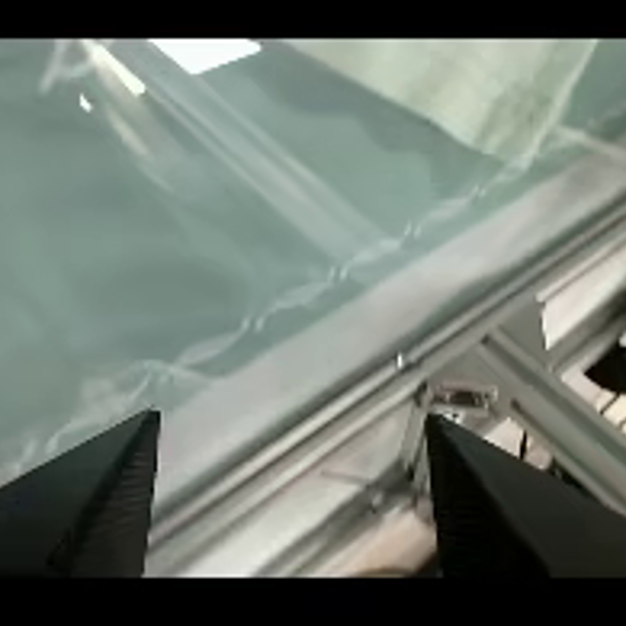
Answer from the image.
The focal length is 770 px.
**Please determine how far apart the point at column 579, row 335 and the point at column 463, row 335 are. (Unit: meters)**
About 0.210 meters.

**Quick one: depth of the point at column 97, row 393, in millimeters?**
That's 211 millimeters.

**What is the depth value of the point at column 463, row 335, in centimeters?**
Roughly 35.4 centimeters from the viewpoint.

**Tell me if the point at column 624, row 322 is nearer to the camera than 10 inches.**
no

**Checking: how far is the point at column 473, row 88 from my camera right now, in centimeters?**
Depth: 24.8 centimeters.

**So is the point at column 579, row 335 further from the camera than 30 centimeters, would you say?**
yes

